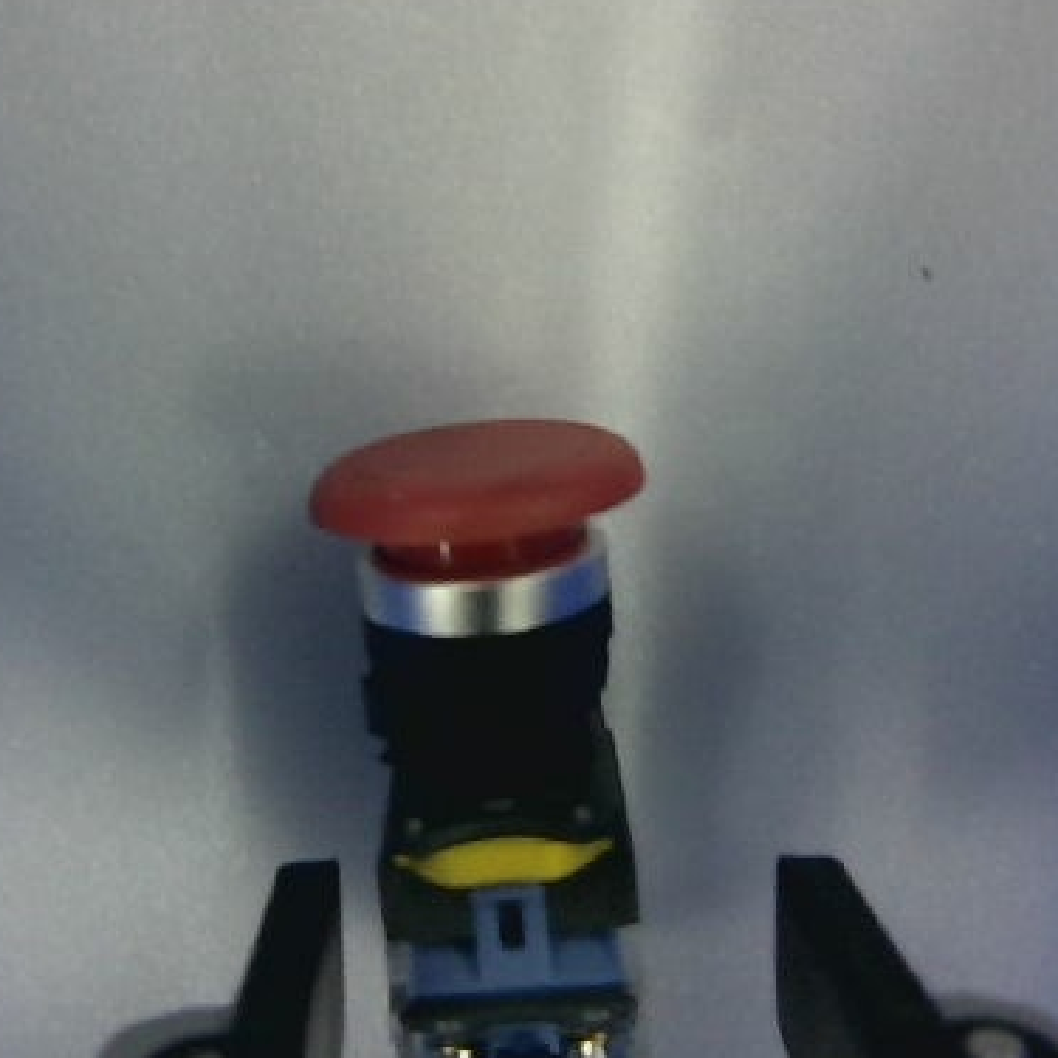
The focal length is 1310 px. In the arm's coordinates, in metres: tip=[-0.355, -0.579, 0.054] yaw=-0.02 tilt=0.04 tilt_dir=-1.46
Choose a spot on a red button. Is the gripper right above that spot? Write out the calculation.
Red button: at (495, 497)
Where the gripper would land: (556, 929)
Gap right in the picture ≈ -0.006 m
Gap up in the picture ≈ 0.054 m
Picture right, in the arm's axes = (cos(yaw), sin(yaw)) = (cos(-0.02), sin(-0.02)) = (1.000, -0.020)
Picture up, in the arm's axes = (-sin(yaw), cos(yaw)) = (0.020, 1.000)
Move = gap right · picture right + gap up · picture up = -0.006 · (1.000, -0.020) + 0.054 · (0.020, 1.000) = (-0.005, 0.054) m
Target = tip + move = (-0.355, -0.579) + (-0.005, 0.054) = (-0.360, -0.525) m
Distance to move = √((-0.005)² + 0.054²) = 0.054 m
Lined up (within 0.02 m)? 0.054 ≥ 0.02, so no
